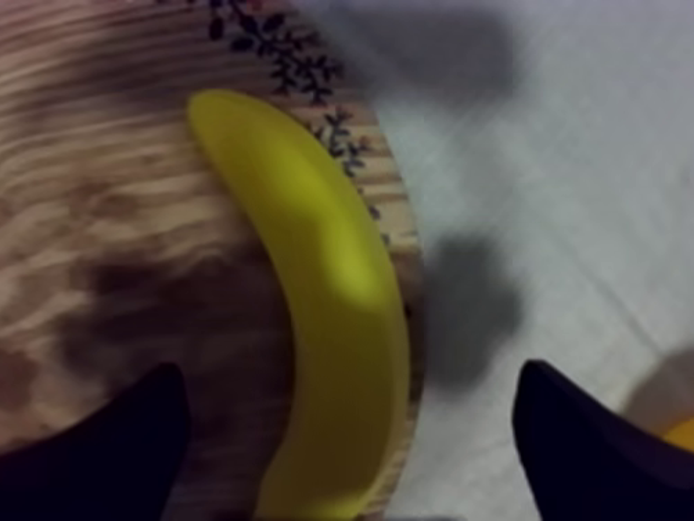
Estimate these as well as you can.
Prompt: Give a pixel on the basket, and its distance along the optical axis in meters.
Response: basket not found

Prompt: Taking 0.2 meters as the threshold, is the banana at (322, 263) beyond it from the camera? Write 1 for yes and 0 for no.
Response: 0

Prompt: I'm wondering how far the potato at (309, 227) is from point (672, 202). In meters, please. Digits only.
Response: not in this picture

